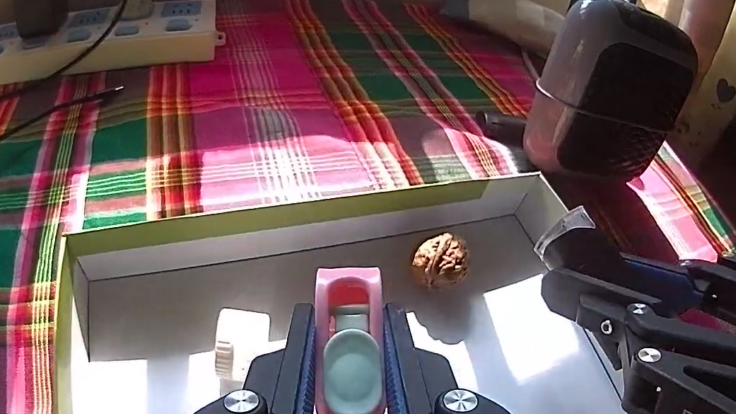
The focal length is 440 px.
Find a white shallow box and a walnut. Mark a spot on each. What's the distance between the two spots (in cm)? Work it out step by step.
White shallow box: pixel (277, 212), depth: about 18.3 cm
Walnut: pixel (440, 260), depth: about 19.1 cm
Offset in the image plane: about 7.4 cm
Depth offset = 19.1 - 18.3 = 0.8 cm
Total distance = sqrt(offset in the image plane^2 + depth offset^2) = sqrt(7.4^2 + 0.8^2) = 7.4 cm
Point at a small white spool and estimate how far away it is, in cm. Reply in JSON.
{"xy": [235, 341], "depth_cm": 14.5}
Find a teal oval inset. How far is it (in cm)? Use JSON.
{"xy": [348, 362], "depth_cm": 10.1}
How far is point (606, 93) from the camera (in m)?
0.228
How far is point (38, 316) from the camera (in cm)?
15.7
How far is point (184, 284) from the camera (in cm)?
18.4
